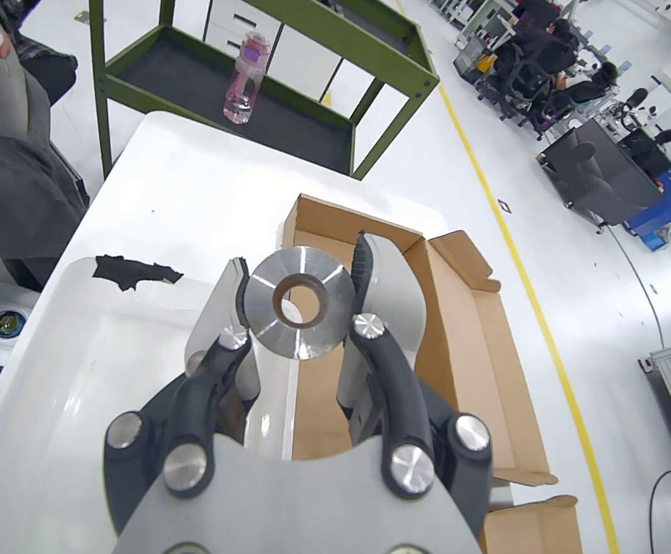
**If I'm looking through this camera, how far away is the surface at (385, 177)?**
5.8 ft

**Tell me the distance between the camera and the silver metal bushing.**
0.4 ft

